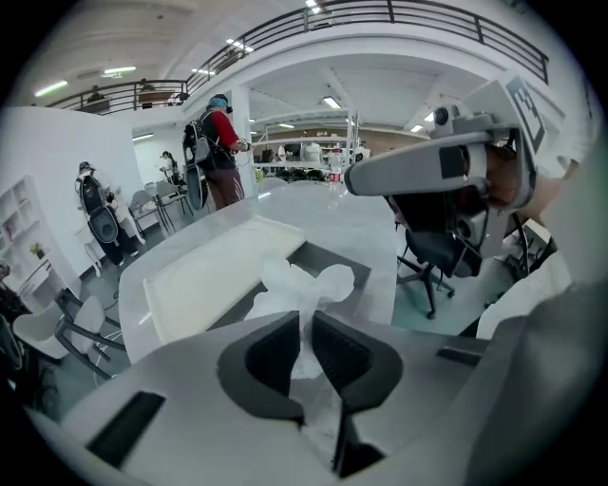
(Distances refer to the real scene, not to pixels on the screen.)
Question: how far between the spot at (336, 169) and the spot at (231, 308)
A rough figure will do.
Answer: I get 0.87 m.

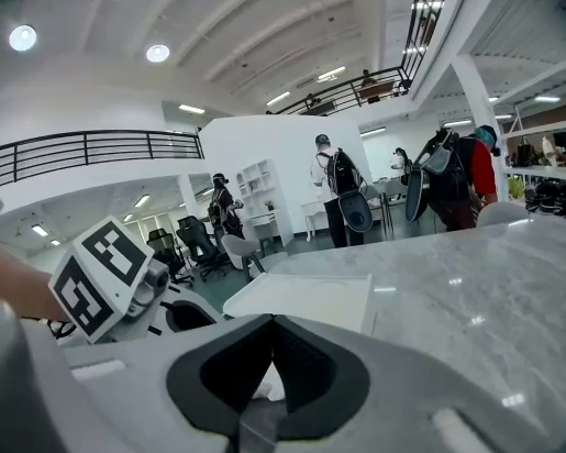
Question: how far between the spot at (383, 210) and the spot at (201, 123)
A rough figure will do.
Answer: I get 6.72 m.

